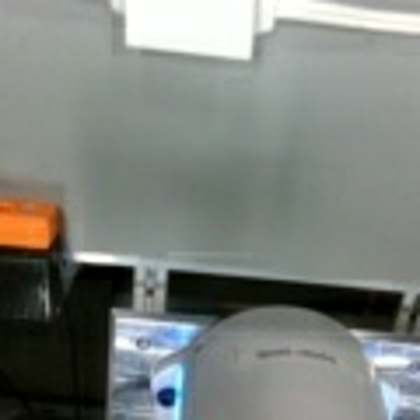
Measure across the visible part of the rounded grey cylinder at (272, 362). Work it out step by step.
True span: about 12.1 cm
Endpoints: (190, 362), (365, 362)
Span in the image = 365 - 190 = 175 px
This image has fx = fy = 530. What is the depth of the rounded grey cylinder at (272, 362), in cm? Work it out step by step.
Depth = focal length * true span / span in the image = 530 * 12.1 / 175 = 36.6 cm
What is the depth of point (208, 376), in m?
0.350
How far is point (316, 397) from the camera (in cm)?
32.2
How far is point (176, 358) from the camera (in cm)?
39.9
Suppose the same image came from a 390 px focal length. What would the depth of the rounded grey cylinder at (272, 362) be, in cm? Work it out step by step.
Depth = focal length * true span / span in the image = 390 * 12.1 / 175 = 27.0 cm
